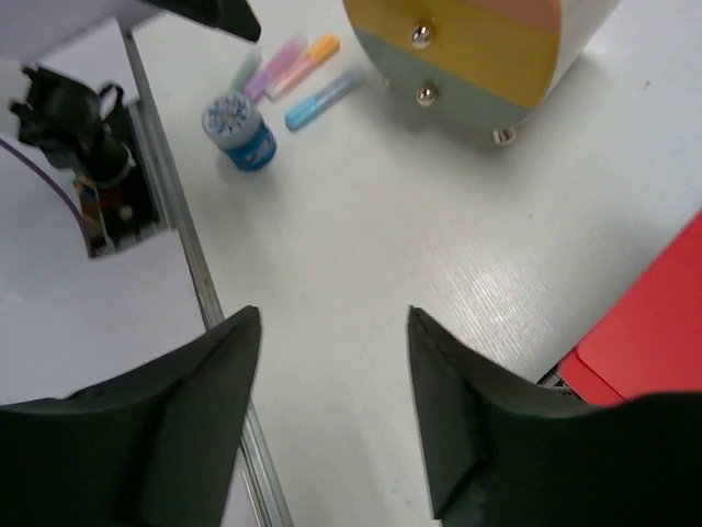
Q1. Range to the point at 259,486?
A1. Roughly 41.2 cm

Q2. Which of the point at 418,219 and the point at 47,226 is at the front, depth-wise?
A2. The point at 418,219

Q3. Where along the depth axis is the point at 76,408, counting from the camera?
A3. Roughly 6.1 cm

Q4. Judging by depth only, is the point at 58,304 nearer to the viewer than the point at 394,381?
A4. No

Q5. Please tell me the depth of the point at 604,87 as seen from the camera.
A5. Roughly 47.0 cm

Q6. What distance separates the point at 604,87 from the point at 76,408?
A6. Roughly 56.4 cm

Q7. How far does the point at 418,219 sit from the point at 259,486?
A7. Roughly 31.5 cm

